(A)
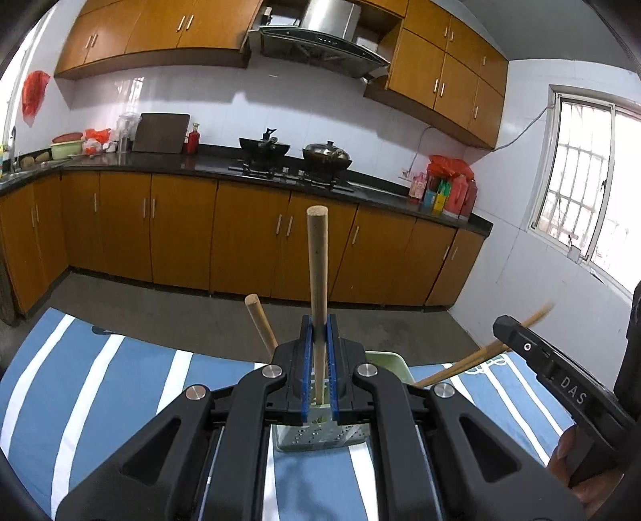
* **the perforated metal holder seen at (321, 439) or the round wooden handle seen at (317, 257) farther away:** The perforated metal holder.
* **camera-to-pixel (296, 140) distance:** 1.6 m.
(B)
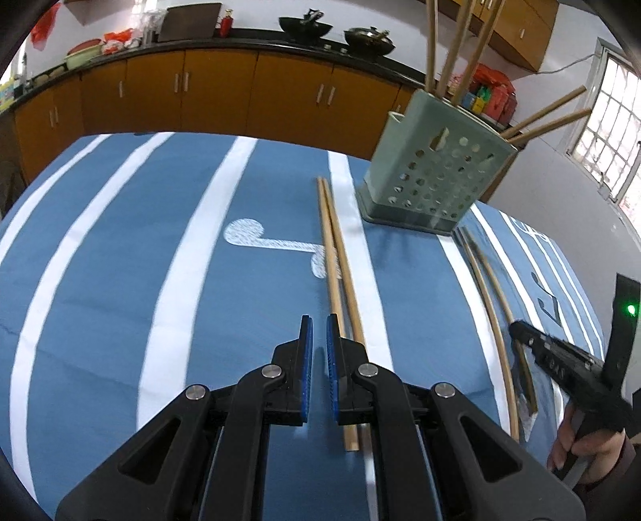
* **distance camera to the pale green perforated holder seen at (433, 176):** 0.2 m.
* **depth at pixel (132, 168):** 0.2 m.
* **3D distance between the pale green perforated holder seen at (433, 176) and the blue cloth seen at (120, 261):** 0.3 m.
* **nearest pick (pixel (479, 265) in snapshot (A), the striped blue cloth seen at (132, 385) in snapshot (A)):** The striped blue cloth seen at (132, 385) in snapshot (A).
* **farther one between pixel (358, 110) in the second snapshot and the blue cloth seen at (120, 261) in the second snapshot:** Pixel (358, 110) in the second snapshot.
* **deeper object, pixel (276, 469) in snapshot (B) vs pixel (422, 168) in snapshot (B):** Pixel (422, 168) in snapshot (B).
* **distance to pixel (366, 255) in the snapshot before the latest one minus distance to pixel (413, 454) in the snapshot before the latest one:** 1.4 m.
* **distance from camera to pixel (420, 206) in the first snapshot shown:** 1.7 m.
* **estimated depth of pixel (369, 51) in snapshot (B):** 1.0 m.
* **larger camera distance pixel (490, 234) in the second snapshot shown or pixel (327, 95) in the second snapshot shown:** Pixel (327, 95) in the second snapshot shown.
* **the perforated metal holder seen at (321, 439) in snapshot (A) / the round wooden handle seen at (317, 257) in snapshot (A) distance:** 0.3 m.
